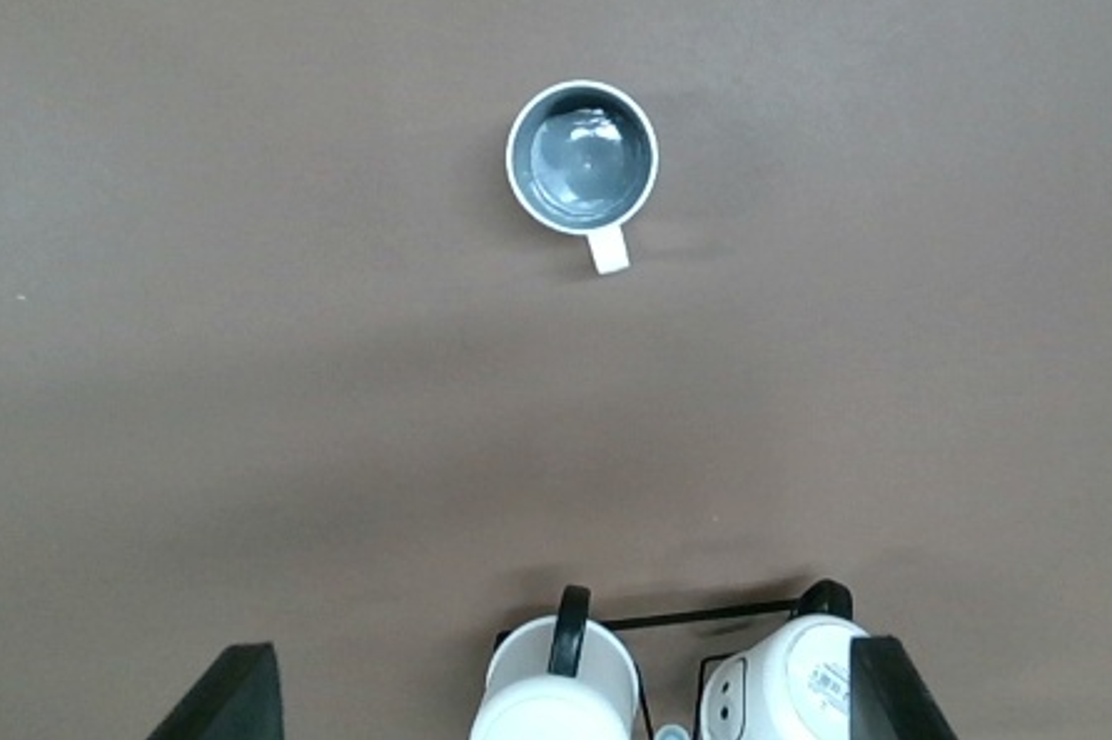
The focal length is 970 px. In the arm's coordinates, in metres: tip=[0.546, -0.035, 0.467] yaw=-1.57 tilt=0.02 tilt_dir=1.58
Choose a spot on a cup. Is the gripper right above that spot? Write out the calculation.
Cup: at (554, 726)
Spot straight below the gripper: (619, 313)
Error right in the image ≈ -0.033 m
Error up in the image ≈ -0.199 m
Image right, in the arm's axes = (cos(yaw), sin(yaw)) = (cos(-1.57), sin(-1.57)) = (0.001, -1.000)
Image up, in the arm's axes = (-sin(yaw), cos(yaw)) = (1.000, 0.001)
Move = error right * image right + error up * image up = -0.033 * (0.001, -1.000) + (-0.199) * (1.000, 0.001) = (-0.199, 0.033) m
New position = tip + move = (0.546, -0.035) + (-0.199, 0.033) = (0.347, -0.002) m
Distance to move = sqrt((-0.199)^2 + 0.033^2) = 0.202 m
Lined up (within 0.02 m)? 0.202 >= 0.02, so no
